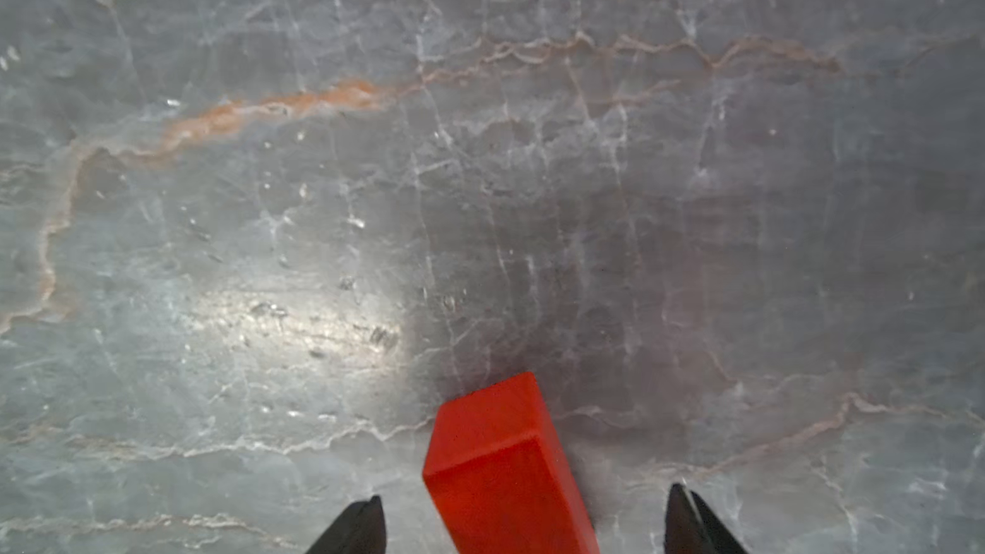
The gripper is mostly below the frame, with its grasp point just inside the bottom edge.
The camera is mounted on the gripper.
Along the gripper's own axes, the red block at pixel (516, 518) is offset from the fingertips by 0.1 centimeters right, 0.1 centimeters up and 0.3 centimeters forward.
